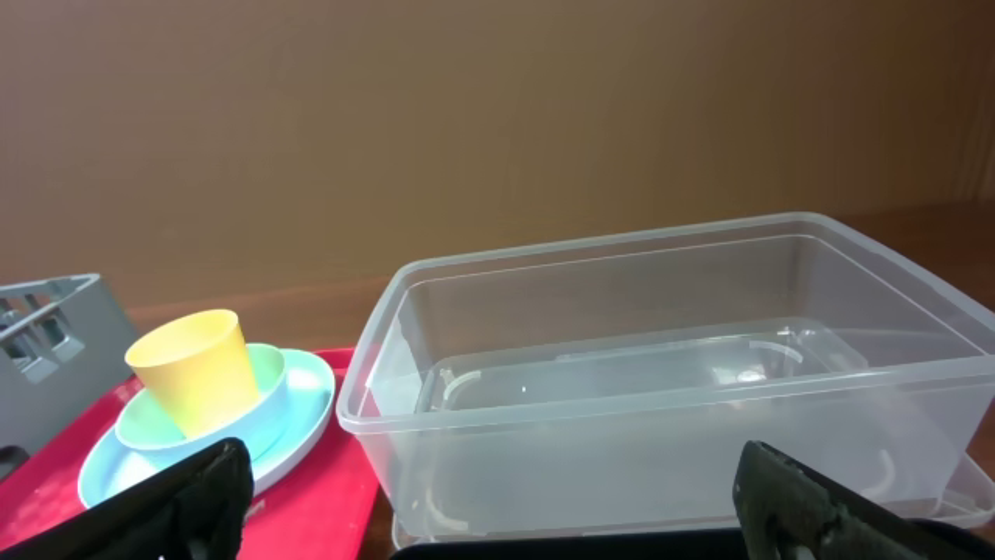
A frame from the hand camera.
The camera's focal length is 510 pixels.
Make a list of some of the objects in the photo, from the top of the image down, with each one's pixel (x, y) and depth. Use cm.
gray plastic basket: [64, 343], 44.9 cm
yellow cup: [198, 366], 34.0 cm
clear plastic container: [617, 380], 37.9 cm
light blue bowl: [142, 427], 35.1 cm
light blue plate: [111, 467], 36.7 cm
red placemat: [322, 509], 31.6 cm

